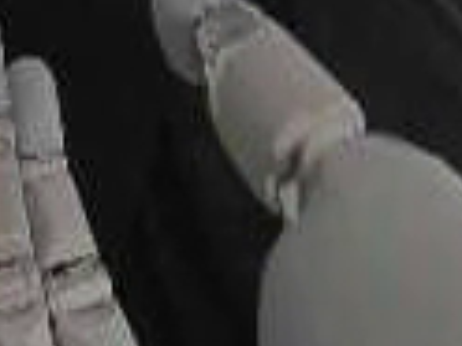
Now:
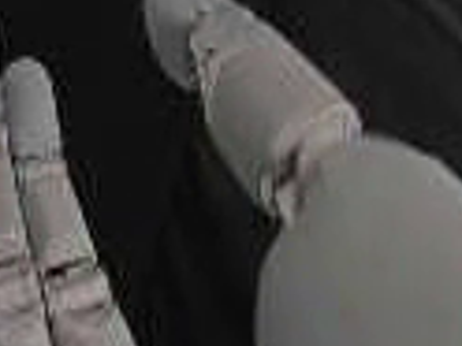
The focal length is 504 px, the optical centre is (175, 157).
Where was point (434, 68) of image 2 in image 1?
[417, 40]
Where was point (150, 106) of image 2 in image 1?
[124, 84]
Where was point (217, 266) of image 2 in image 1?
[197, 247]
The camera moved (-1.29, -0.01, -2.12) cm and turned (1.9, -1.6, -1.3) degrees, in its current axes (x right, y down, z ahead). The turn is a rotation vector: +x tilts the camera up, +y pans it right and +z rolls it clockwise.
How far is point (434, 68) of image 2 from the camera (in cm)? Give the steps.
Match in image 1: (417, 40)
Lens distortion: too large to triangulate
Depth by eye ~ 93.7 cm
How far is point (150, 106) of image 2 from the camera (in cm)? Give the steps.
Match in image 1: (124, 84)
Lens distortion: too large to triangulate
Depth by eye ~ 66.6 cm
